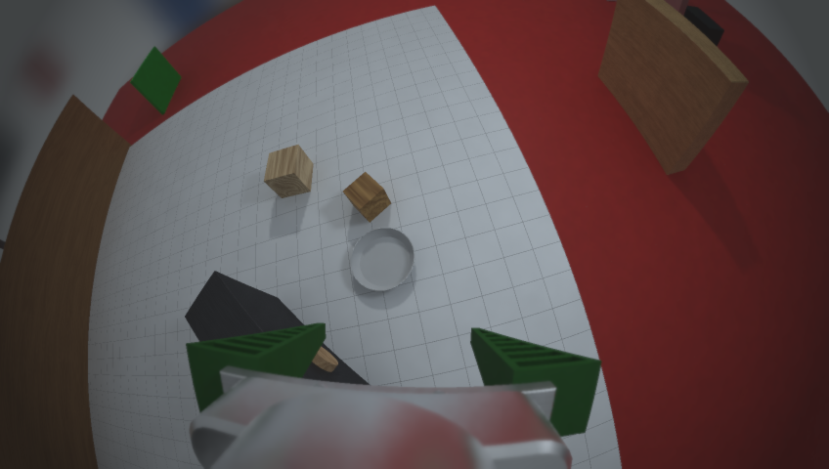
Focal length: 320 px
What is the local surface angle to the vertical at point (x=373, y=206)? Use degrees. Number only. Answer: 0
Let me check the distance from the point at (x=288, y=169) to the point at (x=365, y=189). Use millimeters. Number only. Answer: 113
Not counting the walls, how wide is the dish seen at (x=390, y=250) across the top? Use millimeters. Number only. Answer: 73
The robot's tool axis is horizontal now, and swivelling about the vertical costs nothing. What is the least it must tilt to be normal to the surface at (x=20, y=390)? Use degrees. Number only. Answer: 0
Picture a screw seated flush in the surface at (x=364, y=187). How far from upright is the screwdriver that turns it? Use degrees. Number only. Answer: 0
